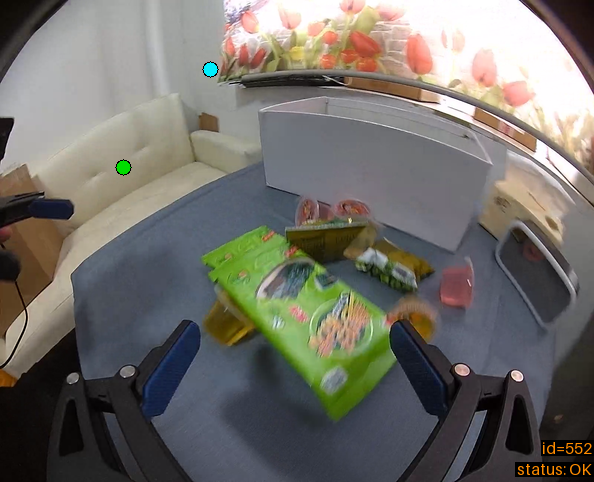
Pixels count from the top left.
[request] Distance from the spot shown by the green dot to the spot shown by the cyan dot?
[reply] About 26 inches.
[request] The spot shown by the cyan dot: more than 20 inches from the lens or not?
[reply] Yep.
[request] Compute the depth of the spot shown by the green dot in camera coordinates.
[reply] About 34 inches.
